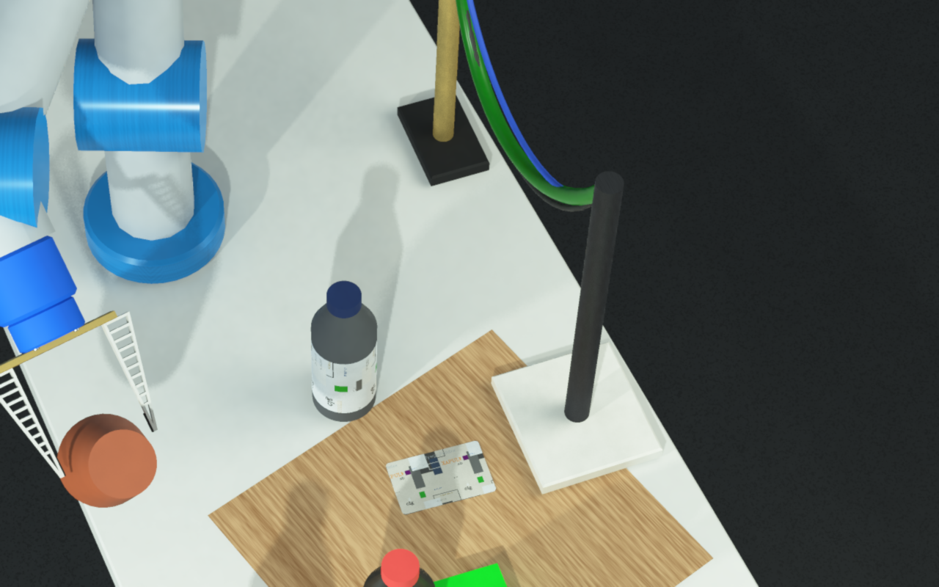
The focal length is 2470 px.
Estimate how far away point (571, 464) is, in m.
2.166
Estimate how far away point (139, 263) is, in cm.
225.1
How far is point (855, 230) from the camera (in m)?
3.293
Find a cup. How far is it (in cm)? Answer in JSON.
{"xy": [106, 461], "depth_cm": 187.3}
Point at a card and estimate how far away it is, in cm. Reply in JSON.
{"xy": [440, 478], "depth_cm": 217.0}
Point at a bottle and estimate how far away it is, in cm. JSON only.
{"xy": [344, 354], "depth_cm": 211.2}
